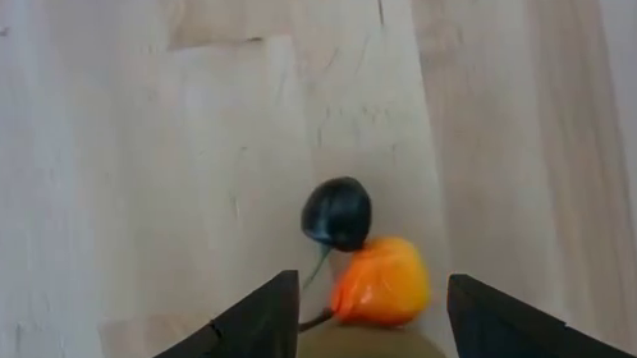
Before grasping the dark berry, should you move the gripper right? No
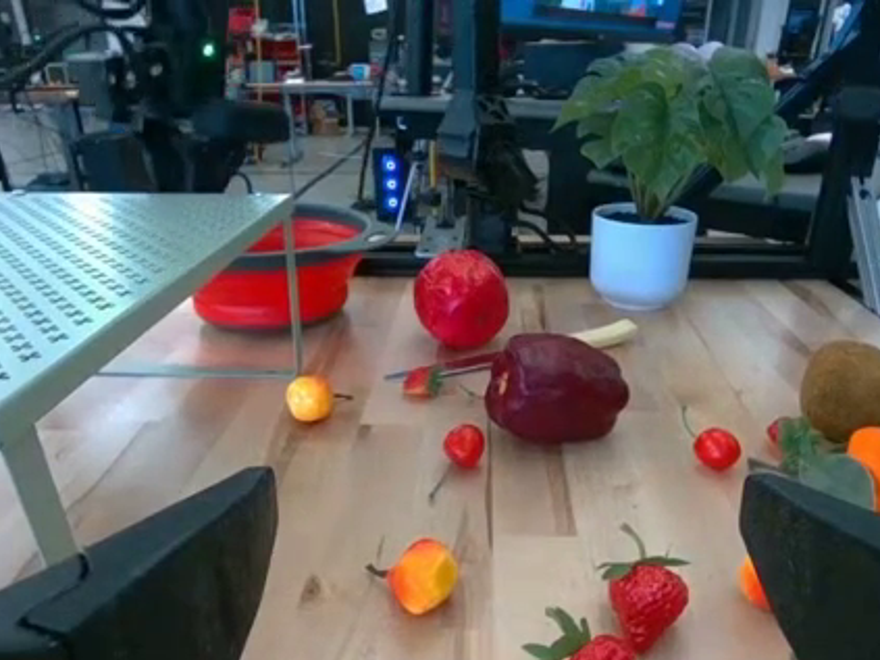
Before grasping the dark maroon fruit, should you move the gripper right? Yes
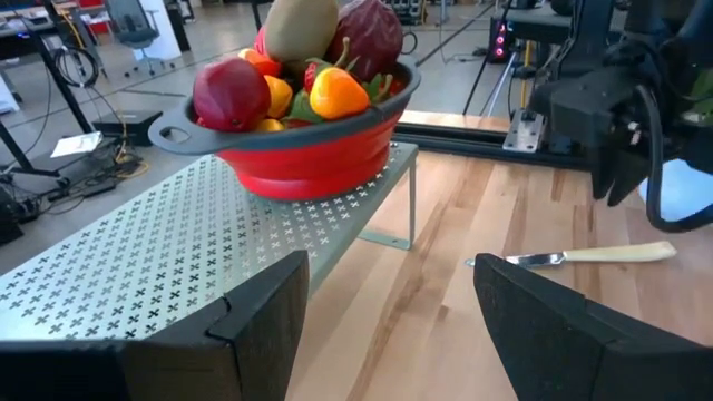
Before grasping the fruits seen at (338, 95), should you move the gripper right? No
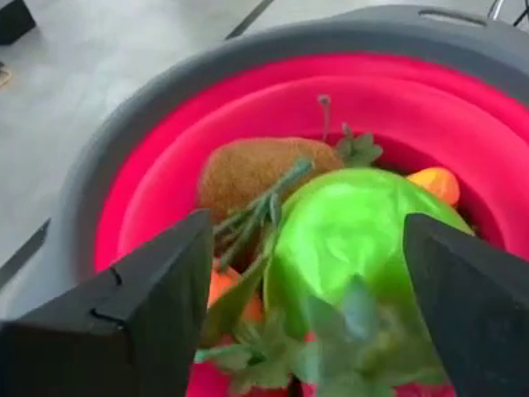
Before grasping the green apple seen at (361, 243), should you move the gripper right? Yes
